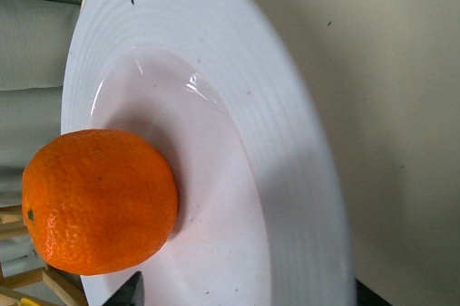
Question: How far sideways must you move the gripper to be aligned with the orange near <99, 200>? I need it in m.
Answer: left: 0.050

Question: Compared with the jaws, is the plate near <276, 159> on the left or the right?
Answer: right

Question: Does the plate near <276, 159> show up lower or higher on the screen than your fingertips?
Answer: higher

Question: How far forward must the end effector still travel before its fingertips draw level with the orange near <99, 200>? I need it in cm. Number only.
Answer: 5.0

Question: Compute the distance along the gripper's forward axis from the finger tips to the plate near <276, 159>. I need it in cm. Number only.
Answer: 1.0

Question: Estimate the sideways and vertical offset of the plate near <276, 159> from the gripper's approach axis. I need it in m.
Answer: right: 0.011 / up: 0.032

